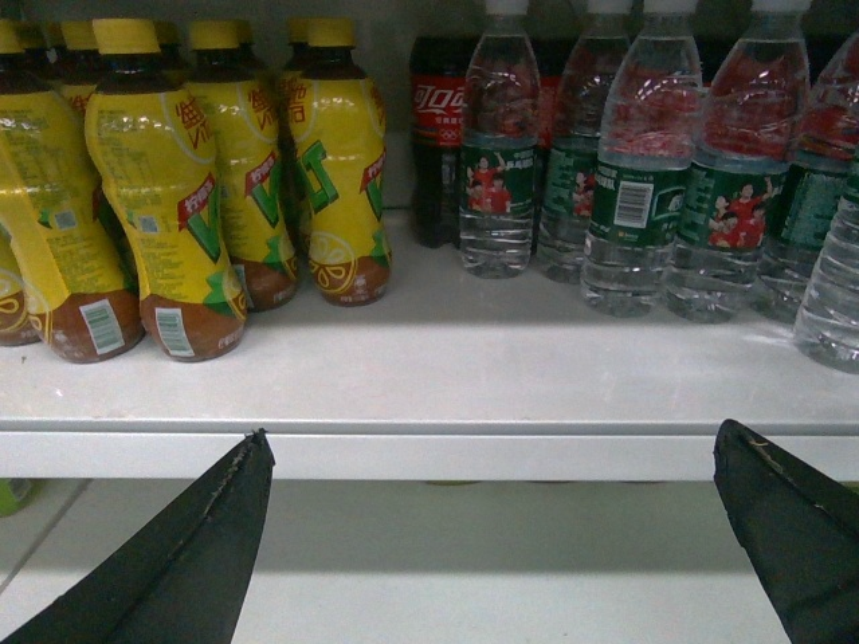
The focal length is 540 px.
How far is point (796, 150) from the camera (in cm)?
36.0
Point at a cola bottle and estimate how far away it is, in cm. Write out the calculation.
Position in the image: (438, 148)
Endpoints: (422, 244), (446, 31)
Apparent size = √((446 - 422)² + (244 - 31)²) = 214 px
Actual size ≈ 19.0 cm
Depth = focal length × actual size / apparent size = 540 × 19.0 / 214 = 47.9 cm
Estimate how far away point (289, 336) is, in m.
0.40
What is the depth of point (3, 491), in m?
0.57
